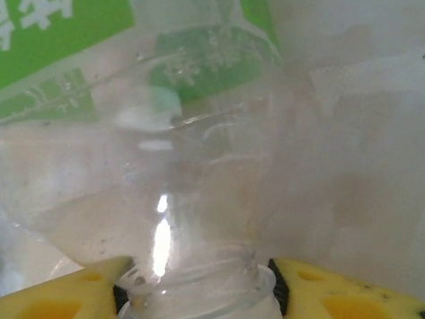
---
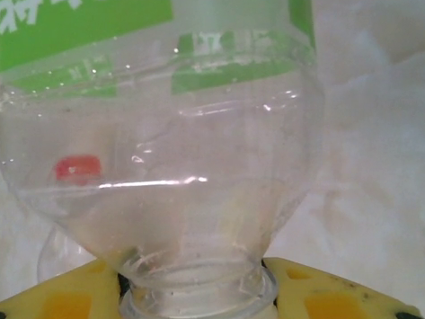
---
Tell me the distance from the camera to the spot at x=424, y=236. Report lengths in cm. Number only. 16.8
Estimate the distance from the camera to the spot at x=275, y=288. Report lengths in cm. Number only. 7.4
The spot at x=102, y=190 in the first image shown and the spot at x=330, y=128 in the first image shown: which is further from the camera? spot at x=330, y=128 in the first image shown
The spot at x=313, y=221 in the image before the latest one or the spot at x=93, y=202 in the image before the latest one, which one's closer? spot at x=93, y=202 in the image before the latest one
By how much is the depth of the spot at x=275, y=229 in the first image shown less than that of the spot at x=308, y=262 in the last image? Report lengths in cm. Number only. 9.4
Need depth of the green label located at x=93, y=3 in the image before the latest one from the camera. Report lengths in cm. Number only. 5.1
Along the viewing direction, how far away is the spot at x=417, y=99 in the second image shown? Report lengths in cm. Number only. 17.6
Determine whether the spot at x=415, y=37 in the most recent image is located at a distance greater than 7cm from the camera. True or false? true
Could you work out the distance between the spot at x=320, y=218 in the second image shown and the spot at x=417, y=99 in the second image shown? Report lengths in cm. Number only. 7.7
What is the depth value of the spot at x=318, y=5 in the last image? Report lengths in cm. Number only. 20.7
